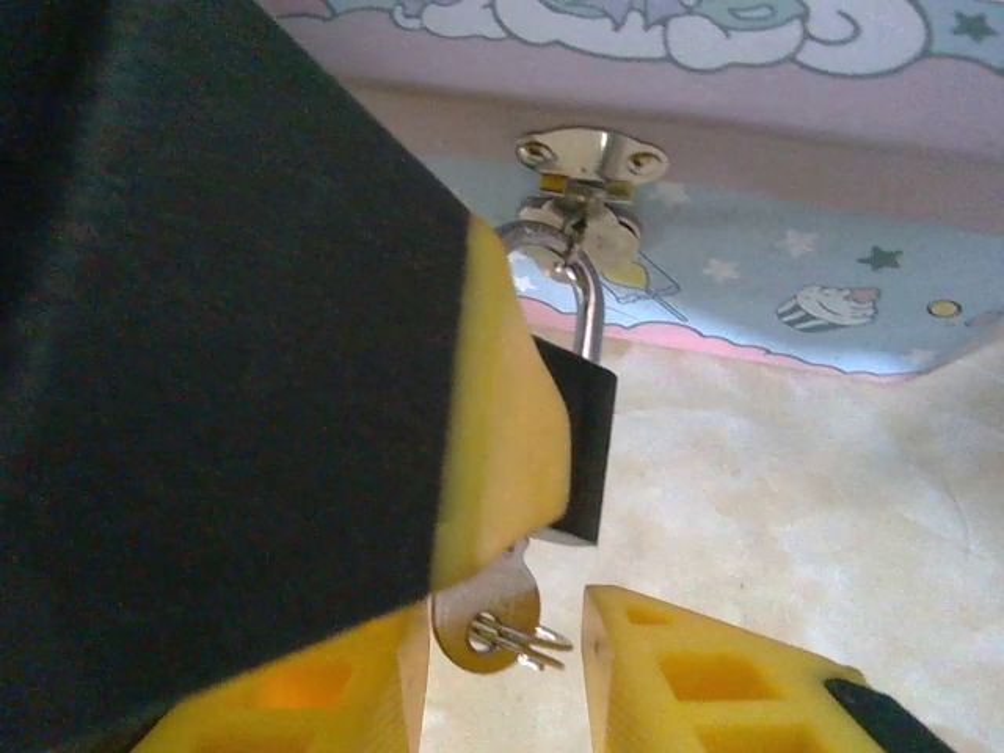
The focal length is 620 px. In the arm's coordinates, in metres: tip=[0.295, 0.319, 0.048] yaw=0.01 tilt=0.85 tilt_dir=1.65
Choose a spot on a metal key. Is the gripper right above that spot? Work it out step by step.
Metal key: pixel (471, 631)
Going straight down, the gripper lands at: (506, 616)
Error right in the image: about -0.004 m
Error up in the image: about -0.002 m
Image right, in the arm's axes = (cos(yaw), sin(yaw)) = (cos(0.01), sin(0.01)) = (1.000, 0.010)
Image up, in the arm's axes = (-sin(yaw), cos(yaw)) = (-0.010, 1.000)
Move = error right * image right + error up * image up = -0.004 * (1.000, 0.010) + (-0.002) * (-0.010, 1.000) = (-0.004, -0.002) m
New position = tip + move = (0.295, 0.319) + (-0.004, -0.002) = (0.291, 0.317) m
Length of the move = sqrt((-0.004)^2 + (-0.002)^2) = 0.004 m
Lined up (within 0.02 m)? 0.004 < 0.02, so yes
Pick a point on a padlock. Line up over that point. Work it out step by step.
Padlock: pixel (582, 440)
Going straight down, the gripper lands at: (506, 616)
Error right in the image: about 0.013 m
Error up in the image: about 0.025 m
Image right, in the arm's axes = (cos(yaw), sin(yaw)) = (cos(0.01), sin(0.01)) = (1.000, 0.010)
Image up, in the arm's axes = (-sin(yaw), cos(yaw)) = (-0.010, 1.000)
Move = error right * image right + error up * image up = 0.013 * (1.000, 0.010) + 0.025 * (-0.010, 1.000) = (0.013, 0.025) m
New position = tip + move = (0.295, 0.319) + (0.013, 0.025) = (0.308, 0.344) m
Length of the move = sqrt(0.013^2 + 0.025^2) = 0.028 m
Lined up before the move (within 0.02 m)? 0.028 >= 0.02, so no
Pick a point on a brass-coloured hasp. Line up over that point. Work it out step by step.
Brass-coloured hasp: pixel (592, 157)
Going straight down, the gripper lands at: (506, 616)
Error right in the image: about 0.017 m
Error up in the image: about 0.069 m
Image right, in the arm's axes = (cos(yaw), sin(yaw)) = (cos(0.01), sin(0.01)) = (1.000, 0.010)
Image up, in the arm's axes = (-sin(yaw), cos(yaw)) = (-0.010, 1.000)
Move = error right * image right + error up * image up = 0.017 * (1.000, 0.010) + 0.069 * (-0.010, 1.000) = (0.016, 0.069) m
New position = tip + move = (0.295, 0.319) + (0.016, 0.069) = (0.311, 0.388) m
Length of the move = sqrt(0.016^2 + 0.069^2) = 0.071 m
Lined up before the move (within 0.02 m)? 0.071 >= 0.02, so no
